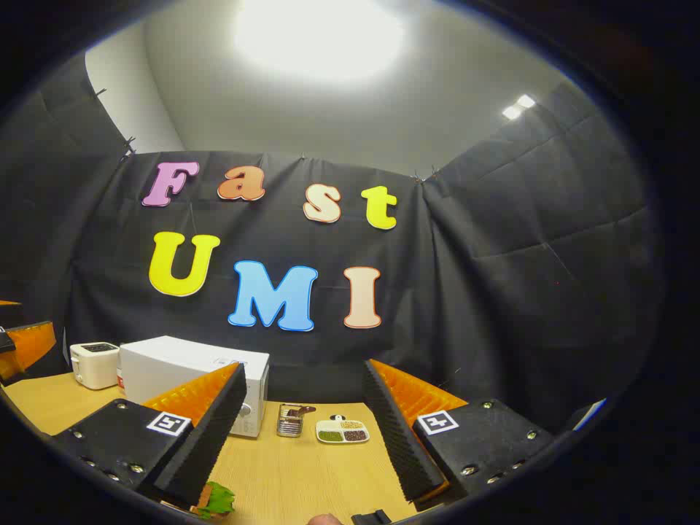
How far are the spot at column 149, row 158 and the spot at column 328, row 289 from each other in m? Tell me briefly.

It's about 1.332 metres.

distance camera the spot at column 170, row 222
I need it in m. Tell me briefly.

0.816 metres, roughly.

What is the depth value of the spot at column 248, row 259 in m? Tell me briefly.

It's roughly 0.902 metres from the lens.

What's the camera depth reading for the spot at column 328, row 289 in m? Tell me briefly.

I'd estimate 0.975 metres.

How far back from the lens is the spot at column 280, row 284 in m? Tell me briefly.

The spot at column 280, row 284 sits about 0.916 metres away.

